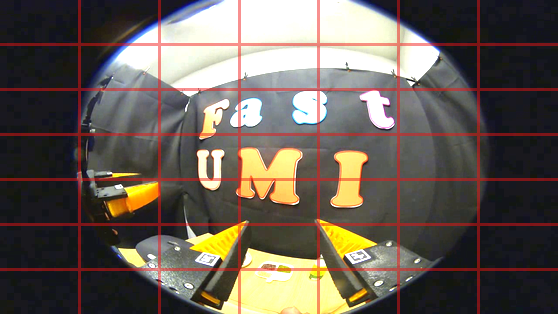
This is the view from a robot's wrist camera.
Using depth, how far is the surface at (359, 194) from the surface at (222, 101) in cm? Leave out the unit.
111.5
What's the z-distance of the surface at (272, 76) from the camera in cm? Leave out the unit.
83.3
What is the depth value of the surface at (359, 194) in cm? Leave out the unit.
56.3
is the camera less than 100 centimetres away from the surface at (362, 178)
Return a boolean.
True
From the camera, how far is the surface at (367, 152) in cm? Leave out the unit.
58.1
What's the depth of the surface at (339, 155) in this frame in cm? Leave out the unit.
62.1
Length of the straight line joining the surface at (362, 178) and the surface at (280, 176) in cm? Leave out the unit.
40.1
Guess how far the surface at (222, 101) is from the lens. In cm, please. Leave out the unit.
91.7
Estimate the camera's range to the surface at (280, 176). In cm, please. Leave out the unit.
69.7
